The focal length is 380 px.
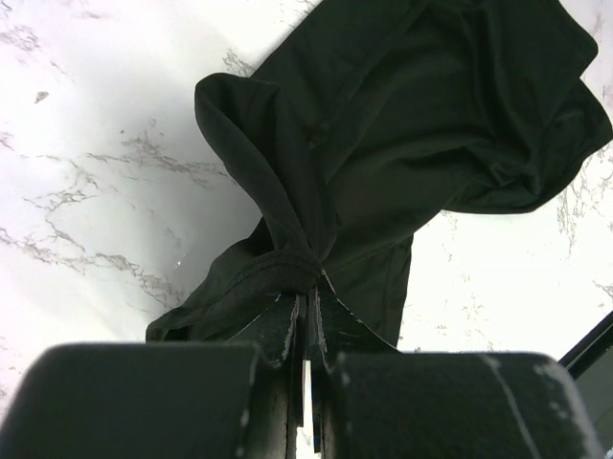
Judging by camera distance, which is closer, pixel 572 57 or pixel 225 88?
pixel 225 88

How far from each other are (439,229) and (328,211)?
0.139m

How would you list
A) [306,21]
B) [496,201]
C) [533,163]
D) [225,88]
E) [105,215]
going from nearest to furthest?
1. [225,88]
2. [105,215]
3. [306,21]
4. [533,163]
5. [496,201]

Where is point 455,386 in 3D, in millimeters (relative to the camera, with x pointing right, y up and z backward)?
(12, -13, -32)

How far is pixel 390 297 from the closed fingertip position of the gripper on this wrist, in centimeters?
24.6

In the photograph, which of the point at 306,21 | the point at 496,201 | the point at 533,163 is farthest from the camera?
the point at 496,201

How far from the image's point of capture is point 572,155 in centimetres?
41.0

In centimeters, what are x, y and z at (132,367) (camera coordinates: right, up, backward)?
(-1.6, -1.2, -3.3)

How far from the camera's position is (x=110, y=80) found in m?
0.302

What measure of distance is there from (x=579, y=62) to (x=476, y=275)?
24.9 centimetres

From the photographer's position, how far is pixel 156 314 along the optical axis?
0.328 meters

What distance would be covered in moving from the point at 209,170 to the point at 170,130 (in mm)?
46

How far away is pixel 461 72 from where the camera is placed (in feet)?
1.217

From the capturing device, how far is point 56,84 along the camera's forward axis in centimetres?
29.3

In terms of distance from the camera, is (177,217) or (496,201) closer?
(177,217)

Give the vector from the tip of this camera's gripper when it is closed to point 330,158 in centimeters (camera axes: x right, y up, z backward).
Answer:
(1.9, 8.4, -19.0)

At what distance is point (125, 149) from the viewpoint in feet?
1.017

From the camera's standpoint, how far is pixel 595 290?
17.67 inches

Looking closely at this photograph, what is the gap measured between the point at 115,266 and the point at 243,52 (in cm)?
21.5

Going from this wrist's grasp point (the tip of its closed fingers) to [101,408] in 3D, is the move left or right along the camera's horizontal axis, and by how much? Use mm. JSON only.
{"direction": "left", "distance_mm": 16}

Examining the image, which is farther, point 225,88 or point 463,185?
point 463,185

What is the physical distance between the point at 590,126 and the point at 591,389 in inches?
12.50

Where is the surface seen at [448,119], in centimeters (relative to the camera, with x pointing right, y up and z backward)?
(13.6, 11.2, -37.2)

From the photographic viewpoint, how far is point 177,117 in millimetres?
317

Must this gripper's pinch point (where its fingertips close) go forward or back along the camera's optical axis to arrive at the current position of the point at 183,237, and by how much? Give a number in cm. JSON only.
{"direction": "forward", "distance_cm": 17.9}

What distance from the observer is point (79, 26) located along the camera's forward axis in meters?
0.293

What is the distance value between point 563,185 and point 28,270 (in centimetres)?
52.0
